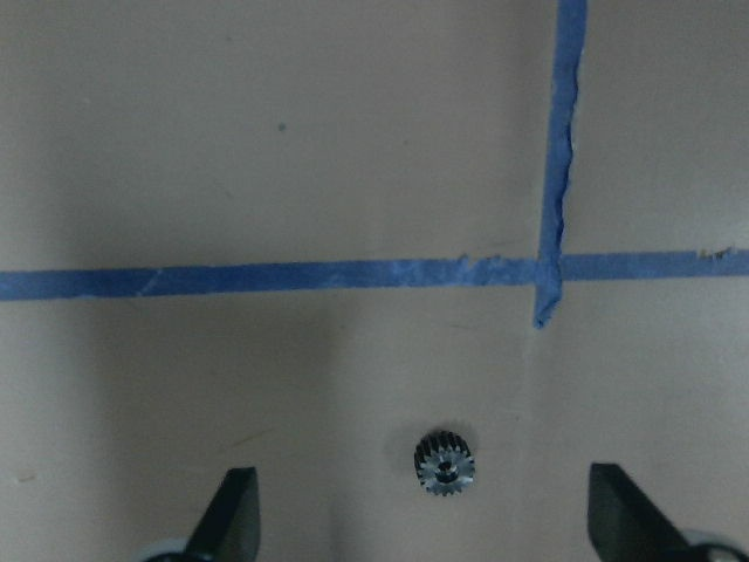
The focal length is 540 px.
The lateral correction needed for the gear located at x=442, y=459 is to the right.
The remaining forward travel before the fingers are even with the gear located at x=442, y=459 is 4.3cm.
